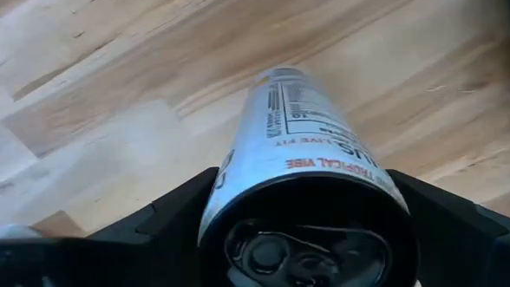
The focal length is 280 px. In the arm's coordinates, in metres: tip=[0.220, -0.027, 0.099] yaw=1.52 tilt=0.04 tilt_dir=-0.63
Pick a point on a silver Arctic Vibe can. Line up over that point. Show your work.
Silver Arctic Vibe can: at (305, 222)
Spot straight below the gripper: (310, 178)
Offset right in the image ≈ -0.004 m
Offset up in the image ≈ 0.013 m (measured parallel to the ground, though from here the point appears below the landing spot)
Image right, in the arm's axes = (cos(yaw), sin(yaw)) = (cos(1.52), sin(1.52)) = (0.051, 0.999)
Image up, in the arm's axes = (-sin(yaw), cos(yaw)) = (-0.999, 0.051)
Move = offset right * image right + offset up * image up = -0.004 * (0.051, 0.999) + 0.013 * (-0.999, 0.051) = (-0.013, -0.003) m
Target = tip + move = (0.220, -0.027) + (-0.013, -0.003) = (0.207, -0.030) m
Distance to move = sqrt((-0.013)^2 + (-0.003)^2) = 0.013 m
Already lined up (within 0.02 m)? 0.013 < 0.02, so yes
